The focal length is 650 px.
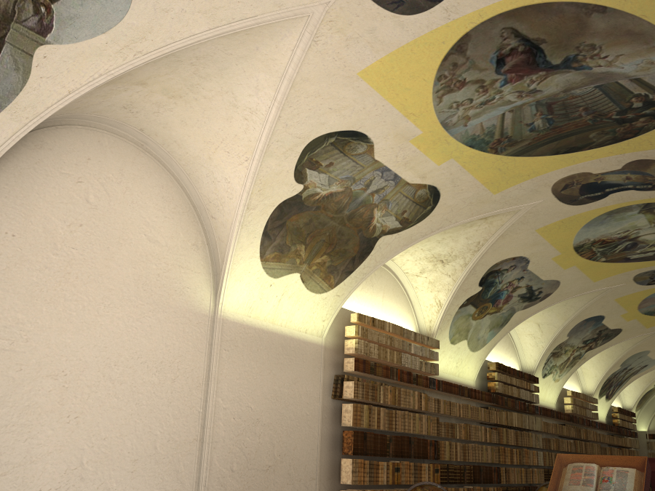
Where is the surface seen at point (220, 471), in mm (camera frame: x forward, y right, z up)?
(10724, -1788, -3797)

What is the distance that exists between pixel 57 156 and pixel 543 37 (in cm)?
708

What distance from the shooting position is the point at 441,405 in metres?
16.5

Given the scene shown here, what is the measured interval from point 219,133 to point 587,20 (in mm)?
5534

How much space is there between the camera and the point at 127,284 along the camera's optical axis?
9880 mm

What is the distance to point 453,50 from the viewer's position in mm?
9406

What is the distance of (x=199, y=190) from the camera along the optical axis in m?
11.1

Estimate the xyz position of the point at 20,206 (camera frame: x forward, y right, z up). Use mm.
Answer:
(8636, -4147, 520)

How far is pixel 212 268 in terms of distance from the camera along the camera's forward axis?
450 inches

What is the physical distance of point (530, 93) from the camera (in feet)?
34.4

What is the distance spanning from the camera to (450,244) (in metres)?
15.7

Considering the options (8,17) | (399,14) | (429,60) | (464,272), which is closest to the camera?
(8,17)

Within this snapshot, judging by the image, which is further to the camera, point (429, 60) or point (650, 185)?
point (650, 185)

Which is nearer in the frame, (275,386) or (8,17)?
(8,17)

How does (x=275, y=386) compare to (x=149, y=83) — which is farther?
(x=275, y=386)

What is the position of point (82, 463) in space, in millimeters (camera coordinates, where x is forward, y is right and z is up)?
(8786, -3379, -3012)

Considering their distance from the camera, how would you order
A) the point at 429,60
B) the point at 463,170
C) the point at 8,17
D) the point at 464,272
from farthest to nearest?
the point at 464,272 → the point at 463,170 → the point at 429,60 → the point at 8,17

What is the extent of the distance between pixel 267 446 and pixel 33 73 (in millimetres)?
7432

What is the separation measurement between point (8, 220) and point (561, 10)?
777 centimetres

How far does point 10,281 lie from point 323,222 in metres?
5.68

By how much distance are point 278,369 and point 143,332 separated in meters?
3.20

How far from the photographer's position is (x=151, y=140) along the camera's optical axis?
10505mm

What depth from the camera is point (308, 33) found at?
28.6ft
